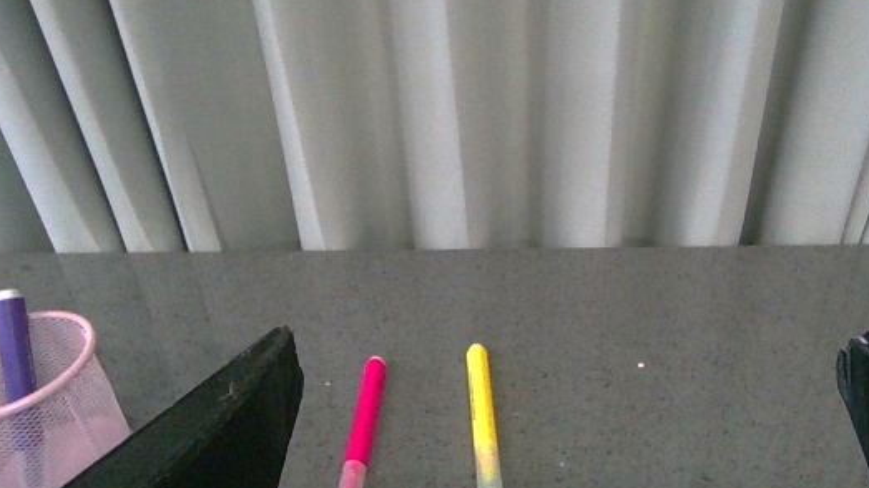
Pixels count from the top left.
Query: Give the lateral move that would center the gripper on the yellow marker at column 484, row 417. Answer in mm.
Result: I'd say 24 millimeters to the left.
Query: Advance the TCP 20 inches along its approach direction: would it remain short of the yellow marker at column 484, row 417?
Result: no
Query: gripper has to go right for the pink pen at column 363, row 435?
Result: no
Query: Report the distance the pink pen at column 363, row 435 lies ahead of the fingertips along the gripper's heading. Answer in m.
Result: 0.227 meters.
